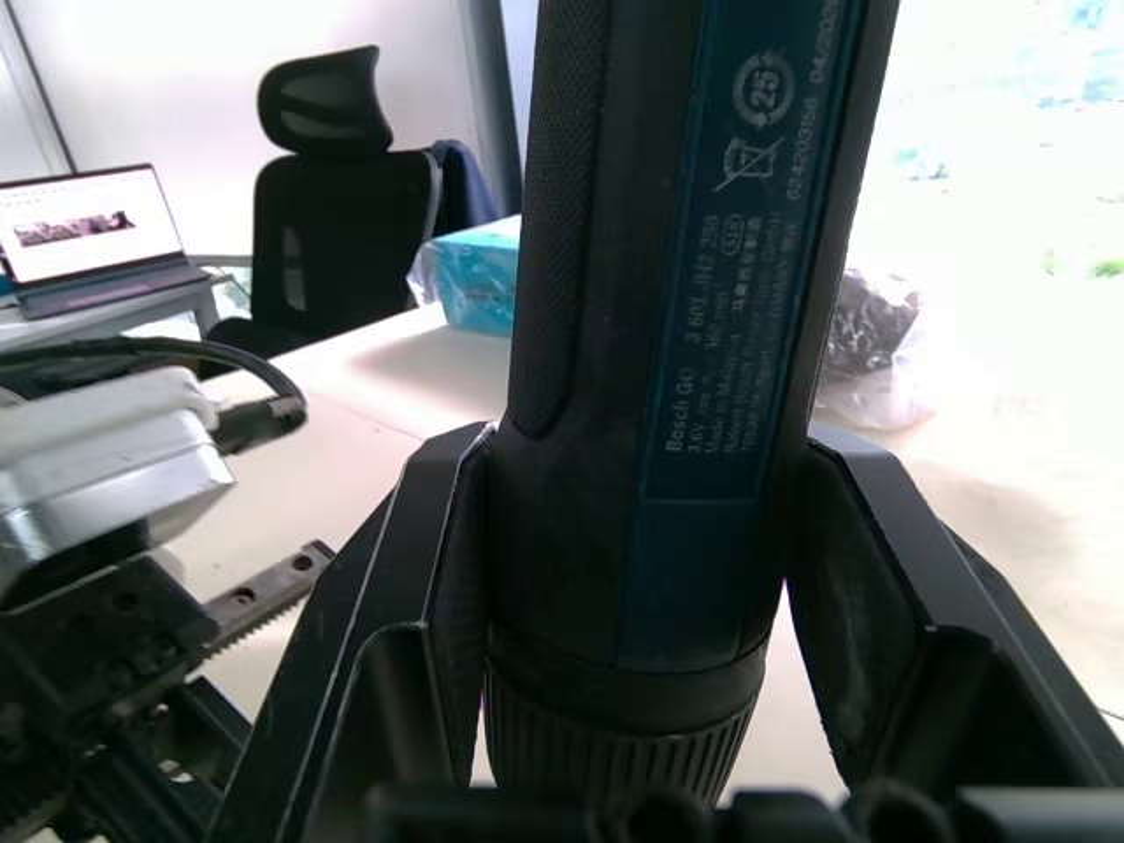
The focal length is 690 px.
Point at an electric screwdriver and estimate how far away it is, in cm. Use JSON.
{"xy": [699, 127], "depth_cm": 6.0}
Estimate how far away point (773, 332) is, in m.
0.07
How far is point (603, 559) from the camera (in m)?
0.07
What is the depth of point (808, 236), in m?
0.06
